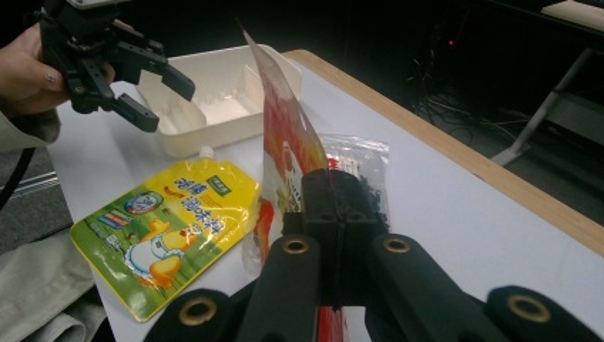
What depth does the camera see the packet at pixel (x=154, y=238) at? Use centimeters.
33.1 centimeters
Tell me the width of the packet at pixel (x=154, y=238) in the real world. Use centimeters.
20.0 centimeters
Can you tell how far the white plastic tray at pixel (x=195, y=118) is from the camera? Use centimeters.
47.0 centimeters
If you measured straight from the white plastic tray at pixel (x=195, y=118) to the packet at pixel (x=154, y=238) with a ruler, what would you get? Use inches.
8.1 inches
